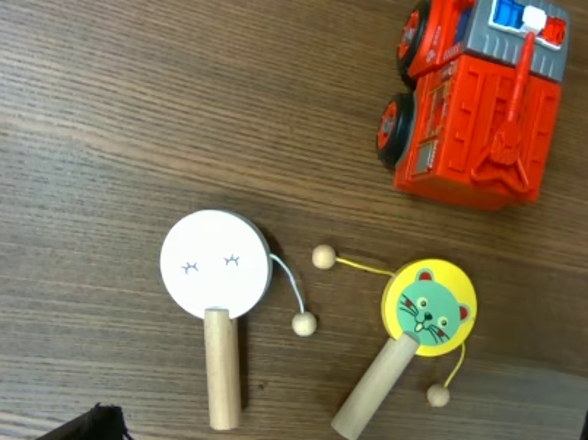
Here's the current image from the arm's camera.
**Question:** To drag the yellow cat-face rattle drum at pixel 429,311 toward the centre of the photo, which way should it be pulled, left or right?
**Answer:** Left

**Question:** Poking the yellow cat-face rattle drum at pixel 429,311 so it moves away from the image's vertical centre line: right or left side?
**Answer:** Left

